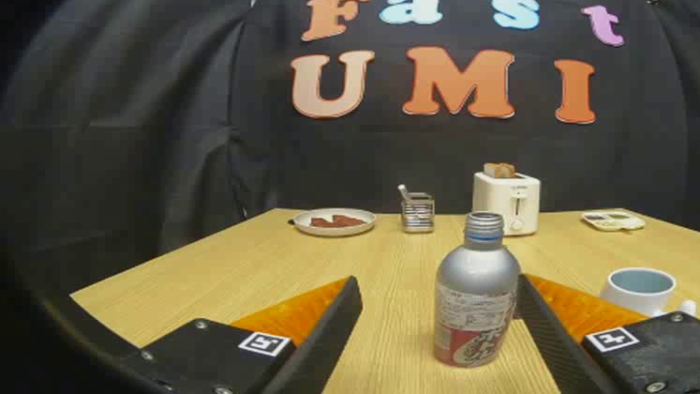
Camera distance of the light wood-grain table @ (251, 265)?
0.530 m
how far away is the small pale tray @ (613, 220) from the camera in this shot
0.573 m
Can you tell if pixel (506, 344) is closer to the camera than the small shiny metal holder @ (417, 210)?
yes
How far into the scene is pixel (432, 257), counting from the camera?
0.539 m
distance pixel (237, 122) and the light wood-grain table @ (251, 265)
0.651 m
